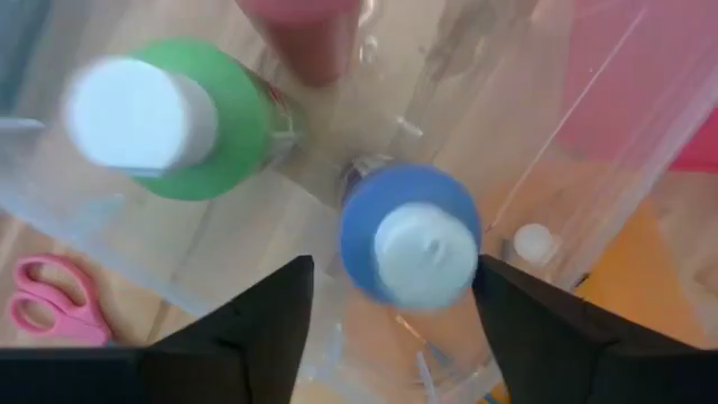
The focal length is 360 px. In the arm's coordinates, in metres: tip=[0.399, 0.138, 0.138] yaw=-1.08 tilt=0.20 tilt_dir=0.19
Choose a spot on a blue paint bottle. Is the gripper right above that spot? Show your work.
Blue paint bottle: at (410, 247)
Spot straight below the gripper: (395, 268)
Offset right in the image ≈ 0.002 m
Offset up in the image ≈ 0.010 m
Image right, in the arm's axes = (cos(yaw), sin(yaw)) = (cos(-1.08), sin(-1.08)) = (0.471, -0.882)
Image up, in the arm's axes = (-sin(yaw), cos(yaw)) = (0.882, 0.471)
Move = offset right × image right + offset up × image up = 0.002 × (0.471, -0.882) + 0.010 × (0.882, 0.471) = (0.010, 0.003) m
New position = tip + move = (0.399, 0.138) + (0.010, 0.003) = (0.409, 0.141) m
Length of the move = √(0.010² + 0.003²) = 0.010 m
Lined up (within 0.02 m)? 0.010 < 0.02, so yes
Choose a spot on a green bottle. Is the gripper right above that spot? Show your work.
Green bottle: at (169, 118)
Spot straight below the gripper: (395, 268)
Offset right in the image ≈ -0.054 m
Offset up in the image ≈ 0.043 m
Image right, in the arm's axes = (cos(yaw), sin(yaw)) = (cos(-1.08), sin(-1.08)) = (0.471, -0.882)
Image up, in the arm's axes = (-sin(yaw), cos(yaw)) = (0.882, 0.471)
Move = offset right × image right + offset up × image up = -0.054 × (0.471, -0.882) + 0.043 × (0.882, 0.471) = (0.012, 0.068) m
New position = tip + move = (0.399, 0.138) + (0.012, 0.068) = (0.411, 0.206) m
Length of the move = √(0.012² + 0.068²) = 0.069 m
Lined up (within 0.02 m)? 0.069 ≥ 0.02, so no
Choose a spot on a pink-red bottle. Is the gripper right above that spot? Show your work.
Pink-red bottle: at (303, 33)
Spot straight below the gripper: (395, 268)
Offset right in the image ≈ -0.028 m
Offset up in the image ≈ 0.071 m
Image right, in the arm's axes = (cos(yaw), sin(yaw)) = (cos(-1.08), sin(-1.08)) = (0.471, -0.882)
Image up, in the arm's axes = (-sin(yaw), cos(yaw)) = (0.882, 0.471)
Move = offset right × image right + offset up × image up = -0.028 × (0.471, -0.882) + 0.071 × (0.882, 0.471) = (0.049, 0.058) m
New position = tip + move = (0.399, 0.138) + (0.049, 0.058) = (0.448, 0.196) m
Length of the move = √(0.049² + 0.058²) = 0.076 m
Lined up (within 0.02 m)? 0.076 ≥ 0.02, so no
